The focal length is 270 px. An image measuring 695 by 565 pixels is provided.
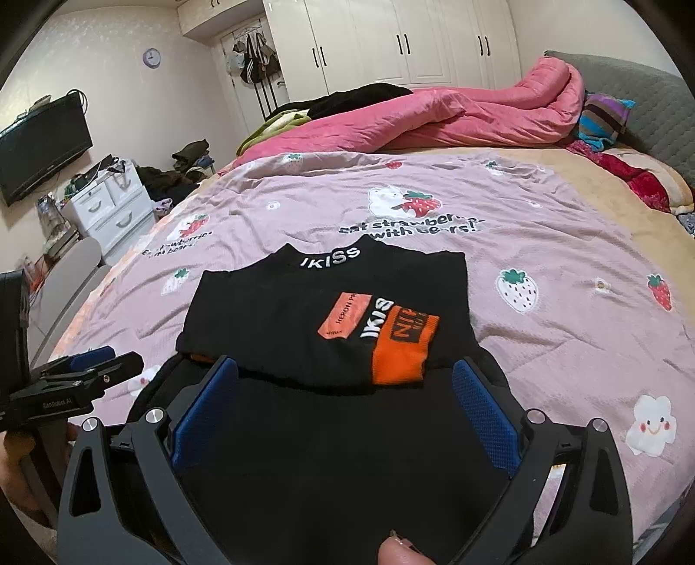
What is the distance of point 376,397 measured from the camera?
0.226 m

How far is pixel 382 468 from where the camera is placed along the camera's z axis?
171mm

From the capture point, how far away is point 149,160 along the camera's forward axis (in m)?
1.631

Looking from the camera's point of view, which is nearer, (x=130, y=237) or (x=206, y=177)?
(x=130, y=237)

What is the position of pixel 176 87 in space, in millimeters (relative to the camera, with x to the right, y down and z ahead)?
(-1725, -2024, 1722)

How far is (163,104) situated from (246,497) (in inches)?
114.57

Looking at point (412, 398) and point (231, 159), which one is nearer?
point (412, 398)

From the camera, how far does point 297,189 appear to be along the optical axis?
0.640m

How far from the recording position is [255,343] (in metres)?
0.287

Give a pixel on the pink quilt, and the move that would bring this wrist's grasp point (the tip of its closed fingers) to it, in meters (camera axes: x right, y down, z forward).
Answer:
[456,117], offset (0.425, -0.678, 0.680)

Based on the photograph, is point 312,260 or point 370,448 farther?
point 312,260

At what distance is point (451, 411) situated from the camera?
196 millimetres

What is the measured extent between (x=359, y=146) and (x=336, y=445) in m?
0.818

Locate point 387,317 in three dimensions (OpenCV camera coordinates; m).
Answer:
(0.044, 0.034, 0.281)

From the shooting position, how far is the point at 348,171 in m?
0.704

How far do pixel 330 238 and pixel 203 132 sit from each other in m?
2.863

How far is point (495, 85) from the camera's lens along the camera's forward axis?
175.0 centimetres

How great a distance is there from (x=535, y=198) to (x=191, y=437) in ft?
2.077
